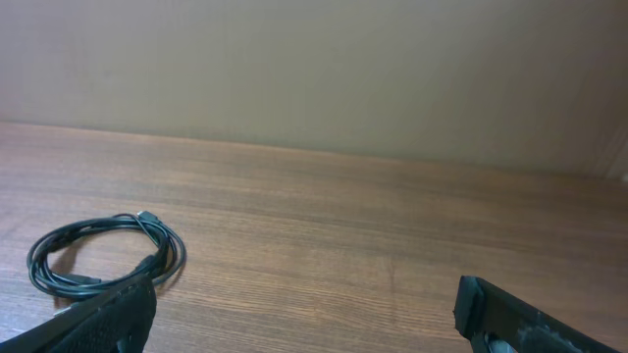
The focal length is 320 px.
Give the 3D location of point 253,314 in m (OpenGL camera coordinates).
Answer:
(-0.052, -0.127, -0.290)

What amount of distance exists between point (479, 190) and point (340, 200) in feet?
0.787

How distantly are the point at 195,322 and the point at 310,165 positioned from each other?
0.341 meters

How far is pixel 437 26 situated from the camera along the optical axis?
0.519 metres

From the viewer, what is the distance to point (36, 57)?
0.606 meters

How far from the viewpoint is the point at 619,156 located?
0.586 m

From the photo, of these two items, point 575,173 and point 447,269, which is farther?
point 575,173

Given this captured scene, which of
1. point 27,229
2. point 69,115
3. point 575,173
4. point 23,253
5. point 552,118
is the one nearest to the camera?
point 23,253

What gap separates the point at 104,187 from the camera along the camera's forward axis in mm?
464

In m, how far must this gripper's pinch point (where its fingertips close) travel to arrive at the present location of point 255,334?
0.210

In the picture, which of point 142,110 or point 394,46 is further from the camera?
point 142,110

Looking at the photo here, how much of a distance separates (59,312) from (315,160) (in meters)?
0.414

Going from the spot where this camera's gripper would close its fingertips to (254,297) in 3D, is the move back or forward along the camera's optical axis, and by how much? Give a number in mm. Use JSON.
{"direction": "forward", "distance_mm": 212}

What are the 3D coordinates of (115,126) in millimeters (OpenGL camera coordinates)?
(-408, 104, -659)

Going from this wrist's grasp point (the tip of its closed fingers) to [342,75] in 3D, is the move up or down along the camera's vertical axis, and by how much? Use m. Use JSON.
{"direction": "up", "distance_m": 0.214}

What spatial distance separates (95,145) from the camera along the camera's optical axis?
58.7 cm

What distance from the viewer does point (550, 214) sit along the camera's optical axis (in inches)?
18.61

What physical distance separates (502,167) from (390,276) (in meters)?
0.416

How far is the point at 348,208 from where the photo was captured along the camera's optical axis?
1.493 feet

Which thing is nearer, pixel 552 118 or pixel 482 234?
pixel 482 234

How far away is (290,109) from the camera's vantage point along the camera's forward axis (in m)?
0.608

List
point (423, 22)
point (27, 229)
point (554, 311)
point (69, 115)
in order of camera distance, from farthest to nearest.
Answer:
point (69, 115), point (423, 22), point (27, 229), point (554, 311)

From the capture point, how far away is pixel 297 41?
1.804 ft

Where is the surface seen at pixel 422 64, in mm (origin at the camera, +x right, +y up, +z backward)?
(193, 193, -548)

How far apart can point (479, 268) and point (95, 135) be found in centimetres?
70.1

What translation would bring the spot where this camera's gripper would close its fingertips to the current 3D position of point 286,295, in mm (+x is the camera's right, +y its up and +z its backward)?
(-24, -83, -217)

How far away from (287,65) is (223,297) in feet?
1.361
